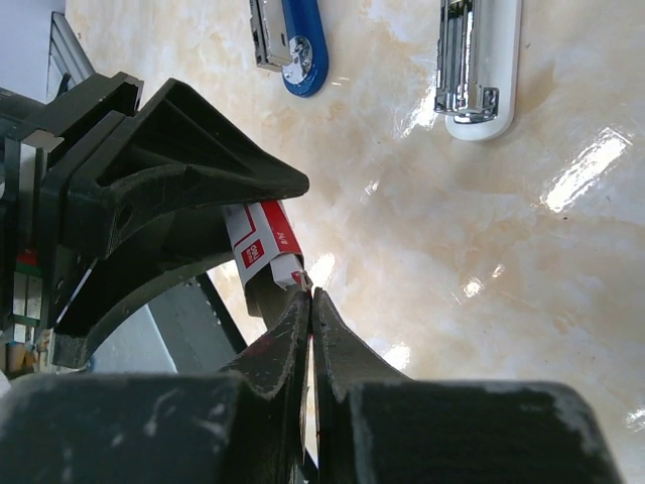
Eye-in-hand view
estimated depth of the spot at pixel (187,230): 18.9 centimeters
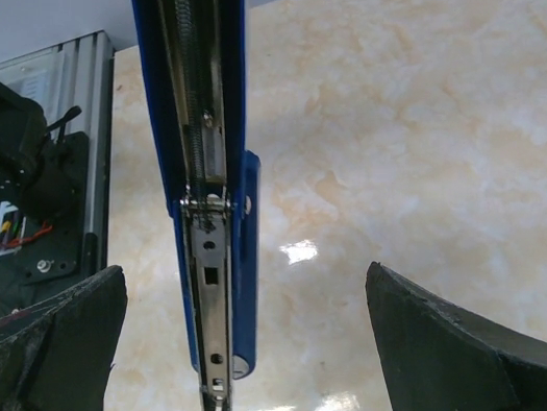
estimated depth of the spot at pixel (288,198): 41.8 centimeters
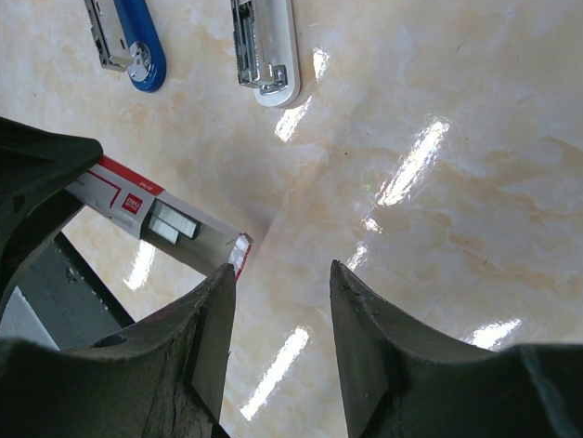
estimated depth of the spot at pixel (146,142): 29.6 centimeters
